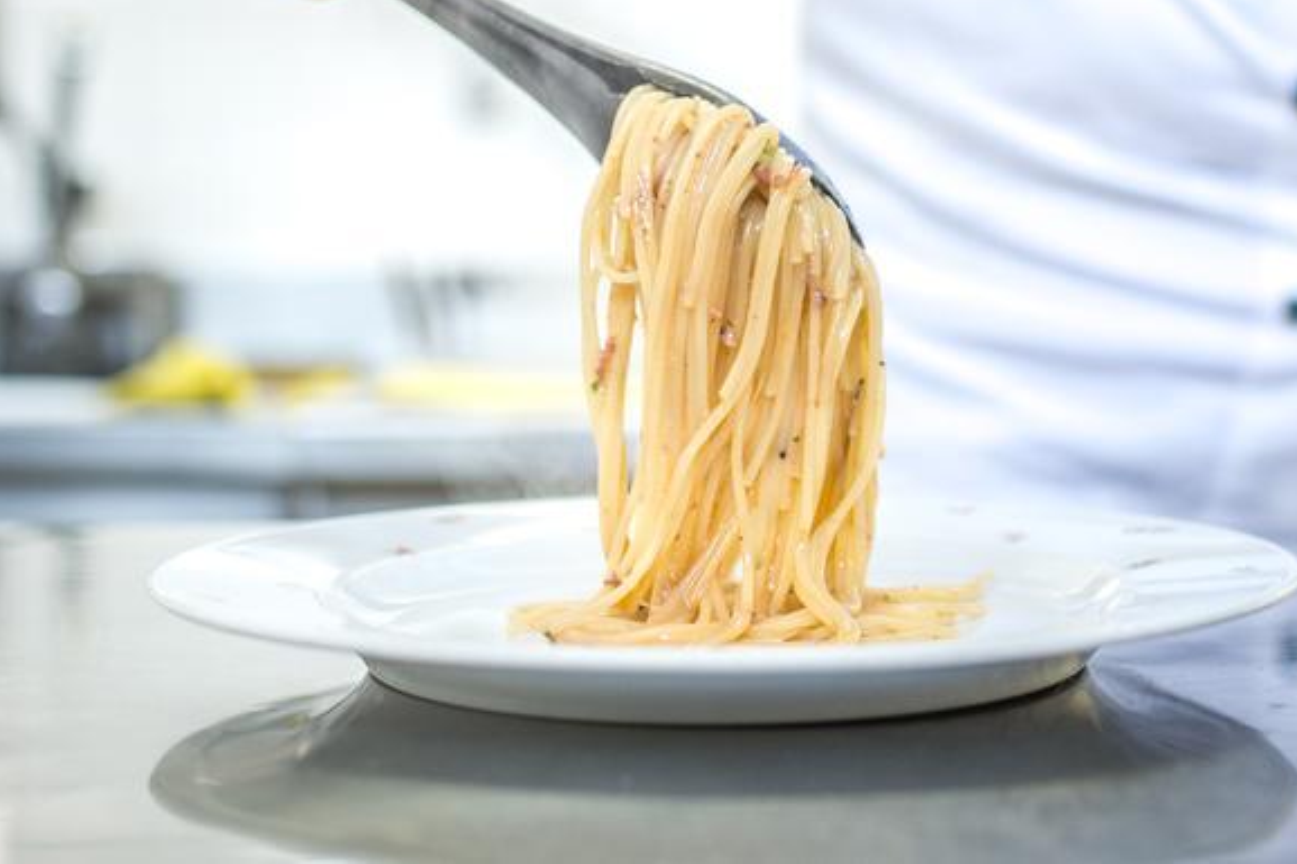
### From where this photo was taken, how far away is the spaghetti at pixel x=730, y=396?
103.3 centimetres

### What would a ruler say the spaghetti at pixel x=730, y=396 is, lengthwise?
14.8 centimetres

